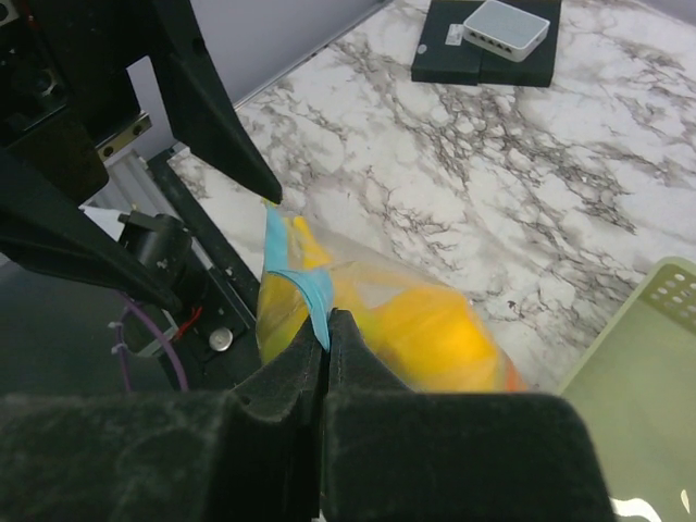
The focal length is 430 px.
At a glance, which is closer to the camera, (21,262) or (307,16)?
(21,262)

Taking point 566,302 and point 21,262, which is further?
point 566,302

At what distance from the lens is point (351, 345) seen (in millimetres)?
106

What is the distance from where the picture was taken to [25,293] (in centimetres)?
61.2

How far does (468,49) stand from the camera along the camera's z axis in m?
0.63

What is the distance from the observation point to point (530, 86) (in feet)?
2.01

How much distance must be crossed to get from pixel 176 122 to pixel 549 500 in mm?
239

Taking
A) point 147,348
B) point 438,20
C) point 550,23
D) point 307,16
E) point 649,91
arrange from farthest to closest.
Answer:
point 307,16 → point 438,20 → point 550,23 → point 649,91 → point 147,348

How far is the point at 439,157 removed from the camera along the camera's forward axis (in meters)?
0.59

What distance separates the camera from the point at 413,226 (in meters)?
0.55

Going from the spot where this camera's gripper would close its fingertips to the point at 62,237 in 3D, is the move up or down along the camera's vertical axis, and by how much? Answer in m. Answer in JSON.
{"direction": "up", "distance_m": 0.030}

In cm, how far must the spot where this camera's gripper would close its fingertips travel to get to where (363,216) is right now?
43.0

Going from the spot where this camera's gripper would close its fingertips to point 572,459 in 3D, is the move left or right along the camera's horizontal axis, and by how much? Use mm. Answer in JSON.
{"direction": "right", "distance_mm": 21}

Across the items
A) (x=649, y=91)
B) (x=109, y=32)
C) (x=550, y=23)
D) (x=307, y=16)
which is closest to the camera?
(x=109, y=32)

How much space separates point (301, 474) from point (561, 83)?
2.269 feet

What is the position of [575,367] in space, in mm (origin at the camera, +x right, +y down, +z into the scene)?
(198, 91, 373)

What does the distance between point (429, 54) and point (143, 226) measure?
47.7cm

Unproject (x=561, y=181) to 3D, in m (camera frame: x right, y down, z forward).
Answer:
(0.269, -0.106, 0.542)

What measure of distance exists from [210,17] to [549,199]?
1.803 feet

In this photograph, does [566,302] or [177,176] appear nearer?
[566,302]

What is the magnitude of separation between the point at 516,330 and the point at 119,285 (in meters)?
0.41

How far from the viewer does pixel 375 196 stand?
1.903 ft

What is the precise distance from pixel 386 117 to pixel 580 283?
0.35 metres

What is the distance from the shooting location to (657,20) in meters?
0.63

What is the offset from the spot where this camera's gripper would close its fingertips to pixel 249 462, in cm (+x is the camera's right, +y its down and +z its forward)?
(-0.5, 0.1, -10.5)

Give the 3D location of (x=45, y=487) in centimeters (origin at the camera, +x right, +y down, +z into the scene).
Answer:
(-2.1, 1.5, 2.9)

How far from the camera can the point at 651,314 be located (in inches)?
17.79
